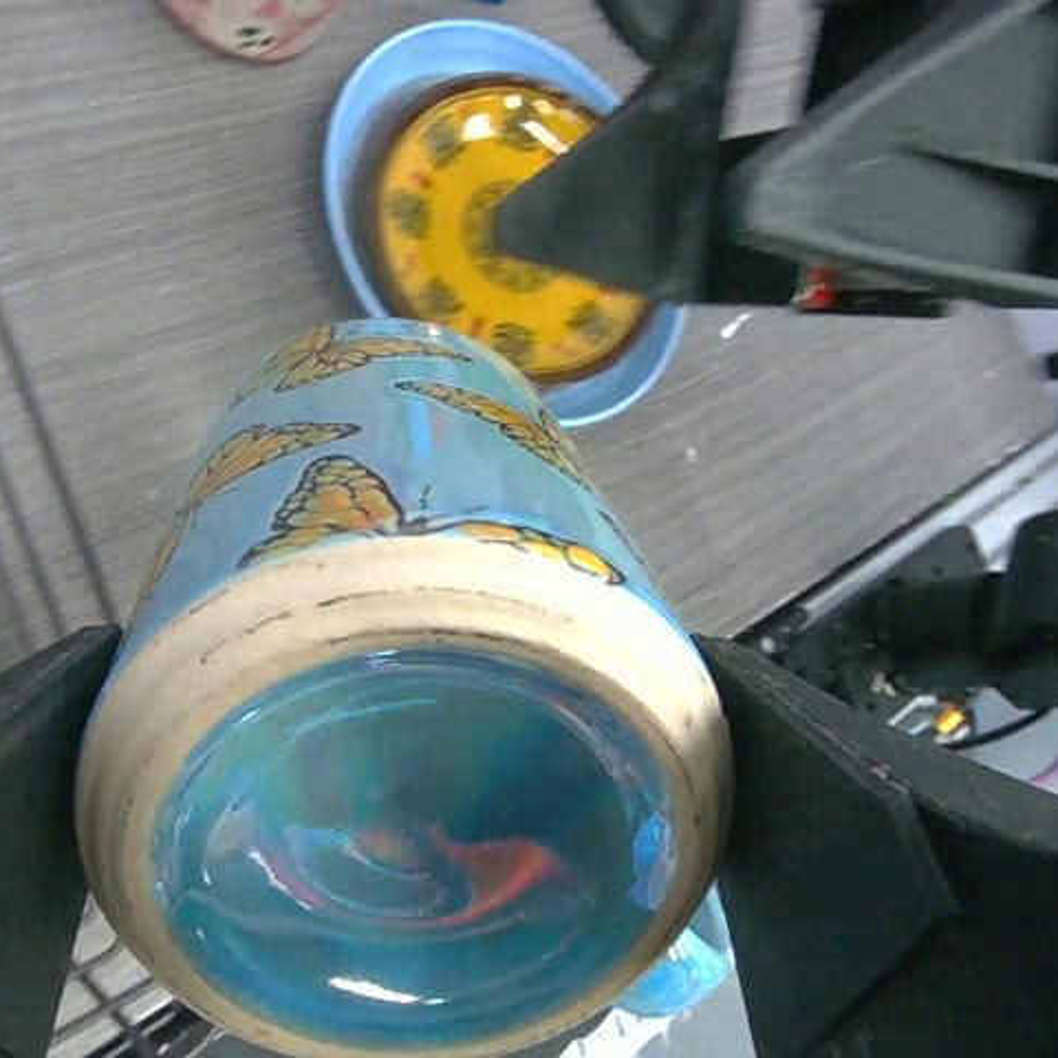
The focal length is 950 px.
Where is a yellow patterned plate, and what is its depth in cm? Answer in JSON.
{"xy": [486, 126], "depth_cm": 44.9}
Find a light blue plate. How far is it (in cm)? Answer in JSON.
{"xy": [448, 49], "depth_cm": 44.2}
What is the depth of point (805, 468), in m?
0.551
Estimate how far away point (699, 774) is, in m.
0.112
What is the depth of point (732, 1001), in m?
0.463
